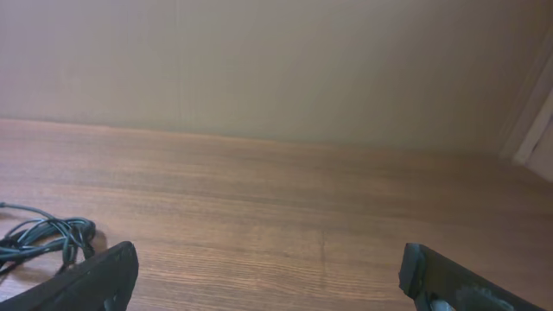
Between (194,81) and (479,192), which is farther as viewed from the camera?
(194,81)

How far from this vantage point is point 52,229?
32.9cm

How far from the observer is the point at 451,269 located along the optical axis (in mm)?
73

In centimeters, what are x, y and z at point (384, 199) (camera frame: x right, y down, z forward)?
(17.6, 7.2, 44.4)

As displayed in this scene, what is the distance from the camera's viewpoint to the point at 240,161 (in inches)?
20.70

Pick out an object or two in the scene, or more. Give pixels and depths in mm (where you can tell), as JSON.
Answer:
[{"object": "pale wall", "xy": [276, 60], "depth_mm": 565}, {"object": "cables", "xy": [46, 235]}]

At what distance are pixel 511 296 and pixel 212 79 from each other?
0.588m

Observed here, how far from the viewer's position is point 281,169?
50.9cm

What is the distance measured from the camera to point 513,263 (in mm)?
344

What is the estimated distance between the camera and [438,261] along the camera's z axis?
0.257 ft

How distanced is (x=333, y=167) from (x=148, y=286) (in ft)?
1.190

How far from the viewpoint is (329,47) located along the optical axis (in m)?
0.548

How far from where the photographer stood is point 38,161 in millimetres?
473

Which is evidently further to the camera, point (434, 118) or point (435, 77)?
point (434, 118)

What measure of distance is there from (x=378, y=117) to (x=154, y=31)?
494 millimetres

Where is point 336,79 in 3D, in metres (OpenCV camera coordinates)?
(0.130, -0.155, 0.576)

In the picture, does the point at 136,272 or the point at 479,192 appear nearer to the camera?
the point at 136,272

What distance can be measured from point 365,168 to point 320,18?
0.969ft
